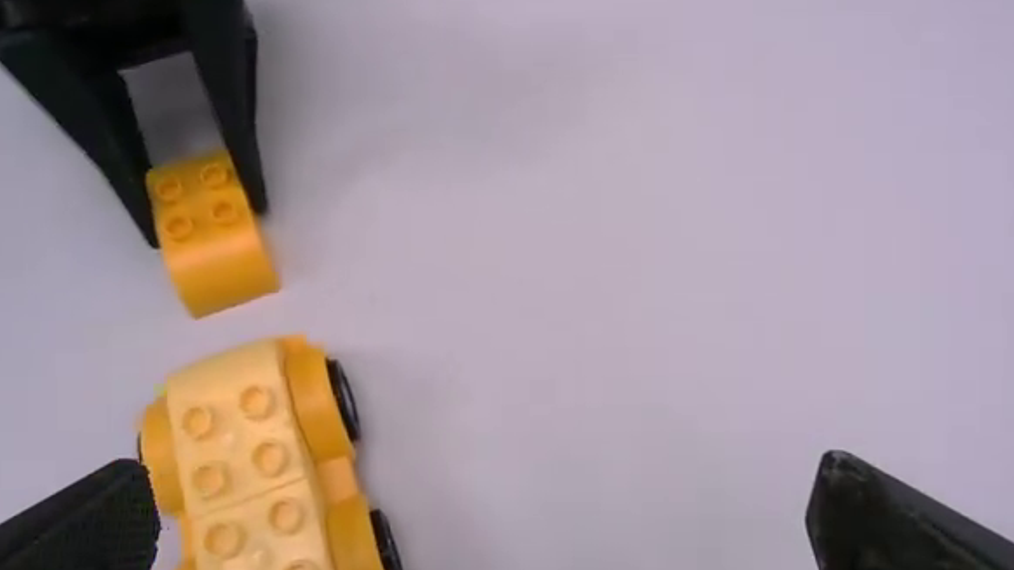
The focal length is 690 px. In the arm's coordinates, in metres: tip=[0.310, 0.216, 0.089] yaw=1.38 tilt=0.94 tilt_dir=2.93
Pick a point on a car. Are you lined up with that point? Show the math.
Car: pixel (265, 508)
Spot straight below the gripper: (472, 556)
Offset right in the image ≈ -0.054 m
Offset up in the image ≈ 0.009 m
Image right, in the arm's axes = (cos(yaw), sin(yaw)) = (cos(1.38), sin(1.38)) = (0.190, 0.982)
Image up, in the arm's axes = (-sin(yaw), cos(yaw)) = (-0.982, 0.190)
Move = offset right · image right + offset up · image up = -0.054 · (0.190, 0.982) + 0.009 · (-0.982, 0.190) = (-0.019, -0.051) m
New position = tip + move = (0.310, 0.216) + (-0.019, -0.051) = (0.291, 0.165) m
Distance to move = √((-0.019)² + (-0.051)²) = 0.054 m
Lined up (within 0.02 m)? 0.054 ≥ 0.02, so no
